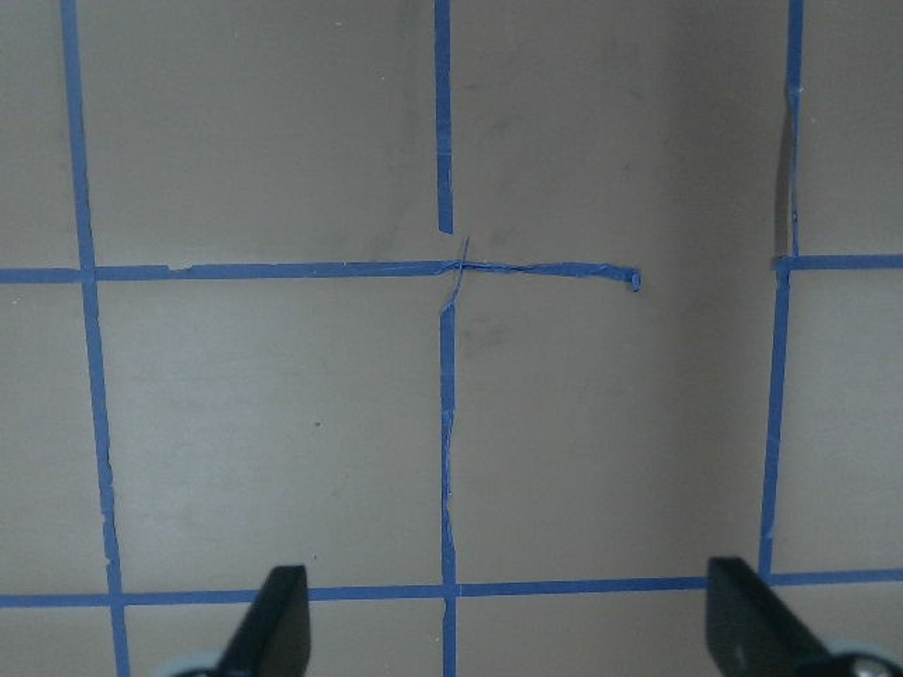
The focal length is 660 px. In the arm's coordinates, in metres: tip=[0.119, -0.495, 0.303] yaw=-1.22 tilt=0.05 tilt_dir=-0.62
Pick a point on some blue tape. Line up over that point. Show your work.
Blue tape: at (782, 296)
Going straight down, the gripper lands at: (458, 389)
Error right in the image ≈ 0.230 m
Error up in the image ≈ 0.061 m
Image right, in the arm's axes = (cos(yaw), sin(yaw)) = (cos(-1.22), sin(-1.22)) = (0.344, -0.939)
Image up, in the arm's axes = (-sin(yaw), cos(yaw)) = (0.939, 0.344)
Move = error right * image right + error up * image up = 0.230 * (0.344, -0.939) + 0.061 * (0.939, 0.344) = (0.136, -0.195) m
Target = tip + move = (0.119, -0.495) + (0.136, -0.195) = (0.255, -0.690) m
Distance to move = sqrt(0.136^2 + (-0.195)^2) = 0.238 m
Lined up already (within 0.02 m)? 0.238 >= 0.02, so no
